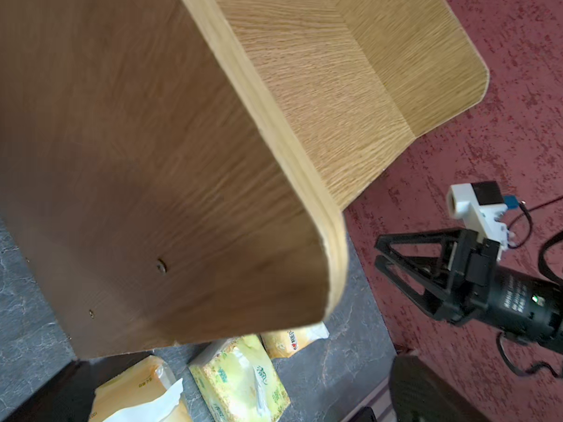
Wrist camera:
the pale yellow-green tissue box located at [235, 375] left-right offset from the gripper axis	1.0 centimetres left
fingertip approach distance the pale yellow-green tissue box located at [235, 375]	20.4 centimetres
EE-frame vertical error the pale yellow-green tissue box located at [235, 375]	29.3 centimetres down
